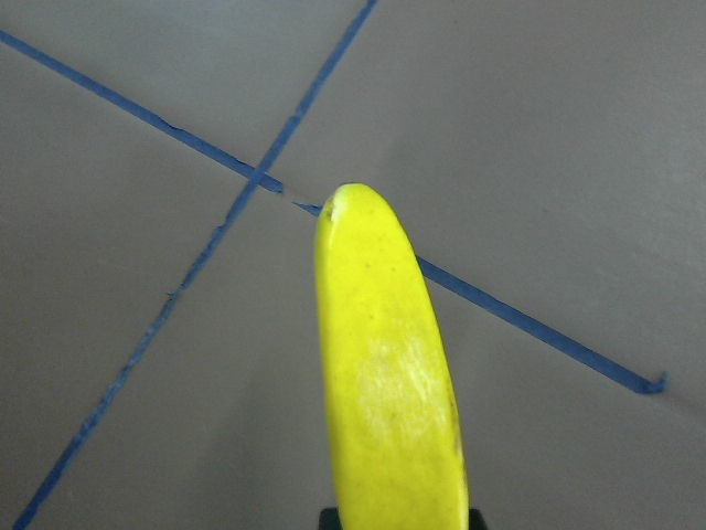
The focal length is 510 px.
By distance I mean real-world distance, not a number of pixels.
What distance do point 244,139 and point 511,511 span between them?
32.8 centimetres

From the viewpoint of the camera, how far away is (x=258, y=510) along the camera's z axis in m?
0.33

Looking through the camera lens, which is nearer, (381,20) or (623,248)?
(623,248)

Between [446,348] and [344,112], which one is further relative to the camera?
[344,112]

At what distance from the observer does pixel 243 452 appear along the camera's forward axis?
0.34 meters

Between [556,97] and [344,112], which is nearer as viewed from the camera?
[556,97]

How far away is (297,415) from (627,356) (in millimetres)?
213

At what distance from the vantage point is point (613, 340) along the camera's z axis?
317 millimetres

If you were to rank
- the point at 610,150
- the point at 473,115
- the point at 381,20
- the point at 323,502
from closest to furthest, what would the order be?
the point at 323,502 < the point at 610,150 < the point at 473,115 < the point at 381,20

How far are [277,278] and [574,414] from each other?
0.710 ft

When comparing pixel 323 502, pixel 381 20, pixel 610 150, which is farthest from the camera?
pixel 381 20

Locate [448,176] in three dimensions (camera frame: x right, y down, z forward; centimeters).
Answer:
(6.8, -6.3, 36.9)

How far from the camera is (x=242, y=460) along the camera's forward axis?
344 mm

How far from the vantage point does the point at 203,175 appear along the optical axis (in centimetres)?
41.3

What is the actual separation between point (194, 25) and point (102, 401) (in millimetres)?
329

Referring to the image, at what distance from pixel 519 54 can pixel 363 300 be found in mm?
313

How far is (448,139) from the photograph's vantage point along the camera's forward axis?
0.38 meters

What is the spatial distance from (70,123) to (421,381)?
1.477 ft

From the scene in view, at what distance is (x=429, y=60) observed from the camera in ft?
1.31

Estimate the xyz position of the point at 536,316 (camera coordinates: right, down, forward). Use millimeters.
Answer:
(118, 34, 330)

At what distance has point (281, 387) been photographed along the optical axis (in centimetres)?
35.2

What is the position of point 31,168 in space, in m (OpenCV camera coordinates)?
(-0.287, -0.084, 0.452)

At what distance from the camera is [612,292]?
1.066 feet
